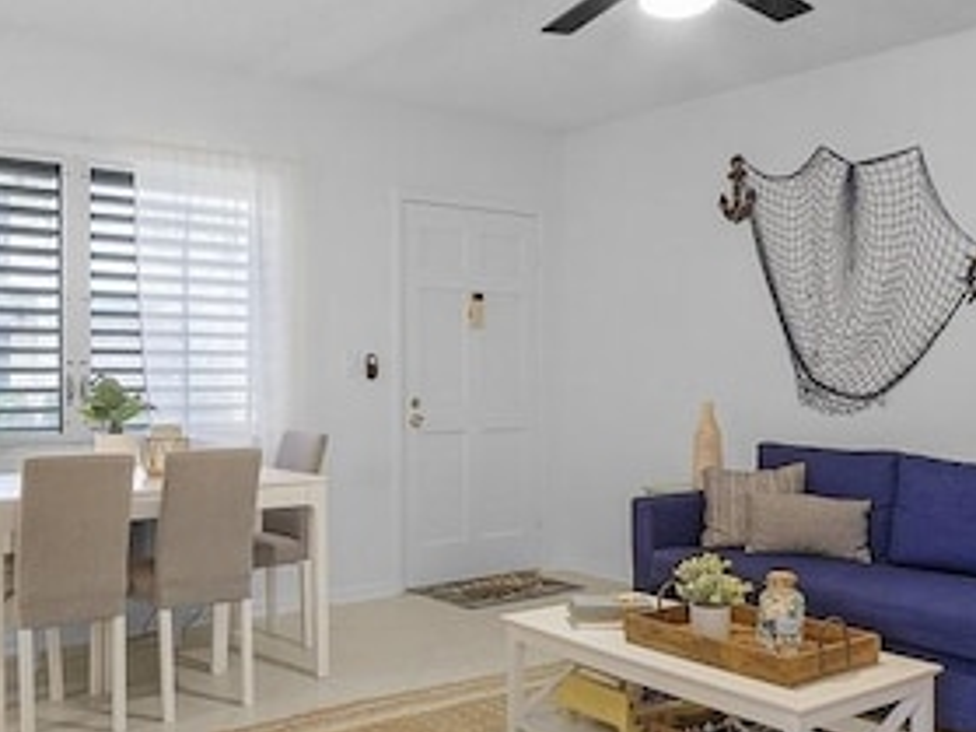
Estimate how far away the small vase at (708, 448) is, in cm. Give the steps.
Endpoints: (701, 403), (701, 486)
Actual size ≈ 37.1 cm
Size in pixels = 486 − 403 = 83 px
Focal length ≈ 1040 px
Distance = focal length × actual size ÷ size in pixels = 1040 × 37.1 ÷ 83 = 464.9 cm
